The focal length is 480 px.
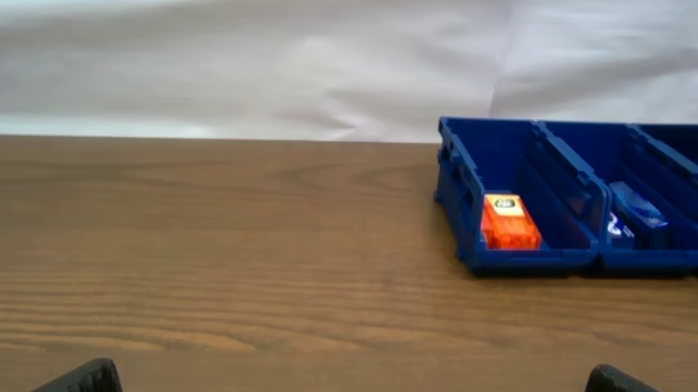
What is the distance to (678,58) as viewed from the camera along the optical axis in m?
0.59

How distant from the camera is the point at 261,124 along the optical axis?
616 mm

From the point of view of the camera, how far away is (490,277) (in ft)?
1.31

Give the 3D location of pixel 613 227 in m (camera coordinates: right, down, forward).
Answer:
(0.228, 0.027, 0.412)

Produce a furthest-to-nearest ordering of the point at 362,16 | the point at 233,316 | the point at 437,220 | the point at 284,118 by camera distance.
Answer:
the point at 284,118 > the point at 362,16 > the point at 437,220 > the point at 233,316

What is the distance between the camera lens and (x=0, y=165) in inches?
21.15

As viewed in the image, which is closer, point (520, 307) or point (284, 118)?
point (520, 307)

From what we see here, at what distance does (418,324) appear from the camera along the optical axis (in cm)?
34.7

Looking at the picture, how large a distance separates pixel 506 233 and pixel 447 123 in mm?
143

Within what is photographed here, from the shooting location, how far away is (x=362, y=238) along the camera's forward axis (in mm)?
442

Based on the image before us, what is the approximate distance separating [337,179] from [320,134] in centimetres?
10.6

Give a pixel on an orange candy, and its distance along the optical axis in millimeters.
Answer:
[509, 221], 403 millimeters

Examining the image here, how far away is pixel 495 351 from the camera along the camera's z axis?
32.7 centimetres

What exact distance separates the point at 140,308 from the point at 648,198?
1.498 ft

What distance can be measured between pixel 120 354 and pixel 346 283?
17.1cm

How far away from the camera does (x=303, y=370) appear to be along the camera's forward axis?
306mm

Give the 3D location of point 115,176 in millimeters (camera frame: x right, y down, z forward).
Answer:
(-259, -22, 528)

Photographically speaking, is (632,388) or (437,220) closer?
(632,388)
